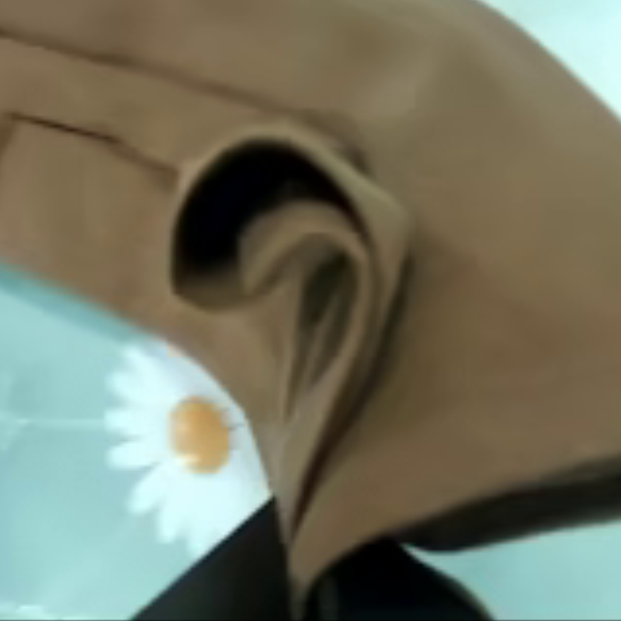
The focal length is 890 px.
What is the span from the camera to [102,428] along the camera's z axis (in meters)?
0.475

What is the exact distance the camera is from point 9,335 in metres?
0.499

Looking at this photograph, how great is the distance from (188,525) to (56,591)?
0.340ft

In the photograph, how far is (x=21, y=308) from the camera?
1.621 feet

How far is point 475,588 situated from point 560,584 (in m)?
0.038

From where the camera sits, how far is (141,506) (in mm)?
466

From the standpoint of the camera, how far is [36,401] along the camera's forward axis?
1.623 feet

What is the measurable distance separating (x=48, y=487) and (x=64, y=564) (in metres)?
0.045

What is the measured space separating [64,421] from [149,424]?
5.8 centimetres

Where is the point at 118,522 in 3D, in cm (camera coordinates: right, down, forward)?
(-10.4, 11.4, 47.4)

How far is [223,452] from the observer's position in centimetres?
44.1

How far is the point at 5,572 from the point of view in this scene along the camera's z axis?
511 mm

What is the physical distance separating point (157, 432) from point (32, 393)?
0.086 meters

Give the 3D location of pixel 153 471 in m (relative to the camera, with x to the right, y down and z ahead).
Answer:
(-0.082, 0.084, 0.461)

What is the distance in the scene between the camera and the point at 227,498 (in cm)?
44.2

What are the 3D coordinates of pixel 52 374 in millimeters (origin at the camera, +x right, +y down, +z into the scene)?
(-143, 35, 488)

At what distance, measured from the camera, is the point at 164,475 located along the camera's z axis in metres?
0.458

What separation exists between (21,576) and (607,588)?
0.325m
